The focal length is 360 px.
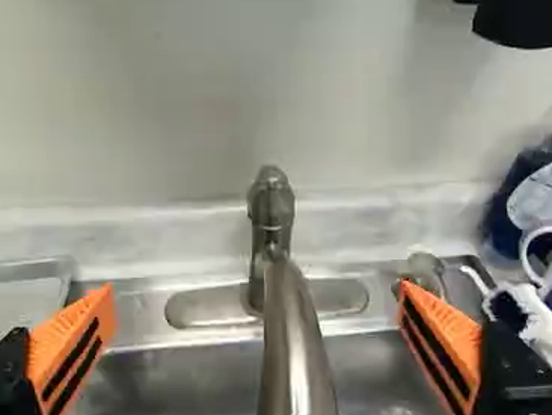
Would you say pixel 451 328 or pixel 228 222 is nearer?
pixel 451 328

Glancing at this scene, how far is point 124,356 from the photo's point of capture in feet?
1.364

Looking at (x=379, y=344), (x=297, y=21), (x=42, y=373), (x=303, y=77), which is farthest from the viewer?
(x=379, y=344)

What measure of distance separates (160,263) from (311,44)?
34.0 centimetres

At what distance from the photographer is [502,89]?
1.414 ft

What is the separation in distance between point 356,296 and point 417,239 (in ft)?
0.452

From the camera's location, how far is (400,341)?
46.8cm

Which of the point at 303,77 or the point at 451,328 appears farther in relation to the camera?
the point at 303,77

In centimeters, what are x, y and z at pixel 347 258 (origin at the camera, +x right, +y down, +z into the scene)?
(10.3, 7.5, 53.1)

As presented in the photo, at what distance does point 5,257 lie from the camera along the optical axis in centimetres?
45.7

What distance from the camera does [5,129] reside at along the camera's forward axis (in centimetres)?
37.3

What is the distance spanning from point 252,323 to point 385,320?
16.6cm

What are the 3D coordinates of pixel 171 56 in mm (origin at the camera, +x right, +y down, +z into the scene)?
(-103, -148, 350)

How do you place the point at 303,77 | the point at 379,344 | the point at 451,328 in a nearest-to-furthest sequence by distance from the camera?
1. the point at 451,328
2. the point at 303,77
3. the point at 379,344

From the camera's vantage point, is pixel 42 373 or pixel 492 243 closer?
pixel 42 373

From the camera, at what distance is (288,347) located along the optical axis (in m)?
0.214

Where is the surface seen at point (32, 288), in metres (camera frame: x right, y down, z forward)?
(-0.325, 0.109, 0.459)

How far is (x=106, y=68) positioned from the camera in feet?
1.139

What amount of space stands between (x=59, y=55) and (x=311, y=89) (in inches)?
9.96

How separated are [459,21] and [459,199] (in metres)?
0.232

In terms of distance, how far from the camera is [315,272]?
1.661 feet

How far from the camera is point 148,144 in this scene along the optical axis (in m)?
0.411

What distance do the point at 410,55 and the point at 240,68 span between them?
178mm
